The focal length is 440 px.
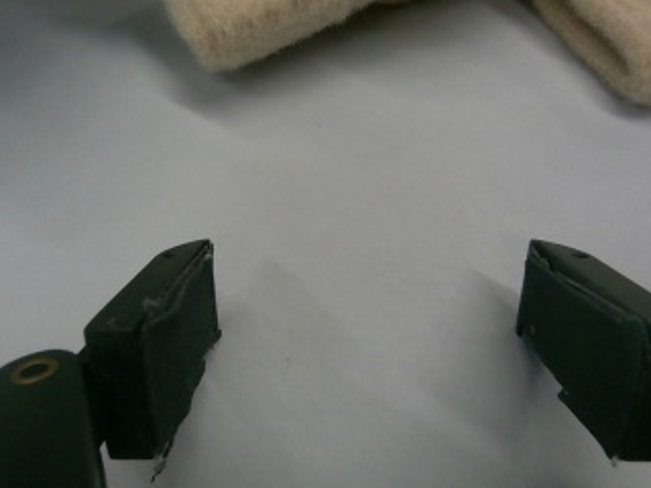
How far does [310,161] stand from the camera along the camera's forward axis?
5.28 inches

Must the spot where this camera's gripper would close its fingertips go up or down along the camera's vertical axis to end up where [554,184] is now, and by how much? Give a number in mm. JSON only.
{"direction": "up", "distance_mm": 26}

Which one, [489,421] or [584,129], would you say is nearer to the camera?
[489,421]

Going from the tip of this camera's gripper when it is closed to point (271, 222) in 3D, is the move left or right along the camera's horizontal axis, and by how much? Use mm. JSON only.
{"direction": "left", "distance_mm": 25}

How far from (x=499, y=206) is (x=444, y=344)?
0.04 m

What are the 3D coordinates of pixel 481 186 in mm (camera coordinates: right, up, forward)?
(46, 17, 130)

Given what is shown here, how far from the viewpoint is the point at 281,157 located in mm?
135

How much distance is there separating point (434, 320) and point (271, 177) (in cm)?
6.2

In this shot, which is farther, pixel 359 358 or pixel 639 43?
pixel 639 43

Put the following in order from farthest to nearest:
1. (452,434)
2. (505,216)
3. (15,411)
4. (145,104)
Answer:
(145,104) → (505,216) → (452,434) → (15,411)

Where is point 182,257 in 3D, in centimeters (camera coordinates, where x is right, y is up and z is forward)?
(-2.8, -0.3, 8.6)

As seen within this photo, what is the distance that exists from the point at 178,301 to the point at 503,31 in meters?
0.15

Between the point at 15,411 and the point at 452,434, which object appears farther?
the point at 452,434

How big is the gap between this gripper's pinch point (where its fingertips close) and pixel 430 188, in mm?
37

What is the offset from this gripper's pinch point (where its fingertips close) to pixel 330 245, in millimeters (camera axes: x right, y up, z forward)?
(-9, 8, 9)

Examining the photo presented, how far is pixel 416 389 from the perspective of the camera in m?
0.10

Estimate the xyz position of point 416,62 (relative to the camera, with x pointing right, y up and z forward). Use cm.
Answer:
(3.2, 6.4, 15.4)

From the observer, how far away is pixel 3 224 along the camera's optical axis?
126mm

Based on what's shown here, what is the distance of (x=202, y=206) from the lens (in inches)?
5.02

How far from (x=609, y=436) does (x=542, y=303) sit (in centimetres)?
2.5

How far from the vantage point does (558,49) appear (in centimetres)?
15.6

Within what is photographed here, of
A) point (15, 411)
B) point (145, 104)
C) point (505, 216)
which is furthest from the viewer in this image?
point (145, 104)

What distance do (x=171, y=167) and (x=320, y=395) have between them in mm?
80

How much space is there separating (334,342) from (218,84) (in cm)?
9.6

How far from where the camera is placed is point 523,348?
108 mm

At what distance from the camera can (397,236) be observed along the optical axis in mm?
123

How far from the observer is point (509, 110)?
144mm
